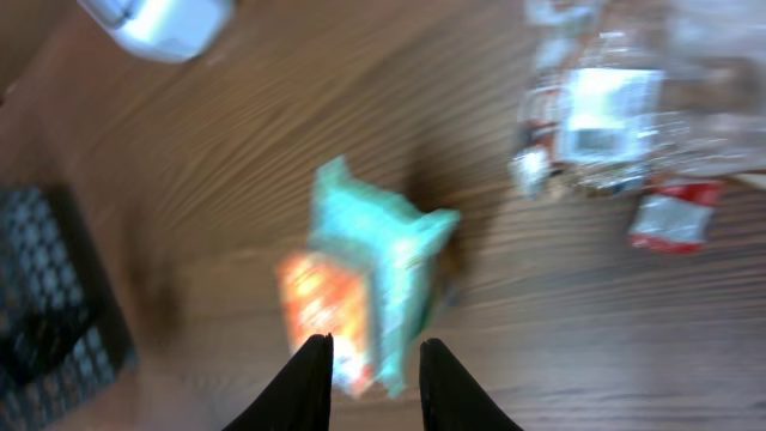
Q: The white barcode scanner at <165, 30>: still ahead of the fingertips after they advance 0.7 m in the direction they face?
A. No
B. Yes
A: A. No
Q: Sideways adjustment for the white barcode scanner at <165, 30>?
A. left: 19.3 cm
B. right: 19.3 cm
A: A. left: 19.3 cm
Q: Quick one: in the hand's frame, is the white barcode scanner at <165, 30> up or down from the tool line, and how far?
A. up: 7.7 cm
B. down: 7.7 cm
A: A. up: 7.7 cm
